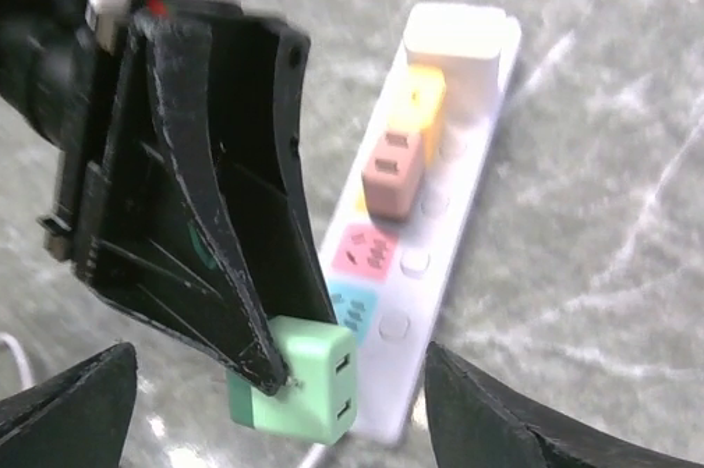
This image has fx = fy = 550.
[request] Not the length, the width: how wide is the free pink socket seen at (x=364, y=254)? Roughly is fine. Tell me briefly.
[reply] Just about 3 centimeters.
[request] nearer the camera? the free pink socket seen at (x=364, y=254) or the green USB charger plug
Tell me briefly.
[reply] The green USB charger plug, it seems.
